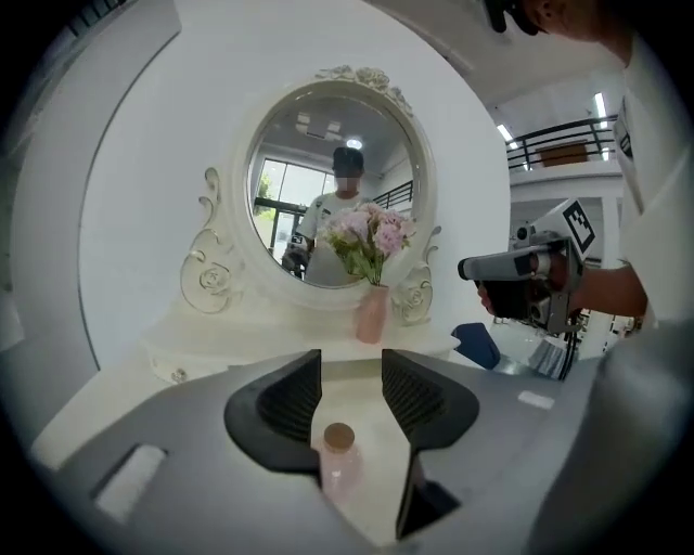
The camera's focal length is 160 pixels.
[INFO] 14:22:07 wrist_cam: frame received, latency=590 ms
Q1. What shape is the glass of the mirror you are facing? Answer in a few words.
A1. Round or slightly oval.

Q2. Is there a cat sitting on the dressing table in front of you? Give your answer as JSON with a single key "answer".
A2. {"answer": "no"}

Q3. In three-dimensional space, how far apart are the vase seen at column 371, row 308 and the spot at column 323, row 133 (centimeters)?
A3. 45.1 cm

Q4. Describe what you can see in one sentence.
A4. A gripper points towards a cream dressing table with an ornate mirror, a pink vase of flowers and a small pink bottle with a brown top, while a person on the right holds another gripper device.

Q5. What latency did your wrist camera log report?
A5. The log reported a latency of 590 ms.

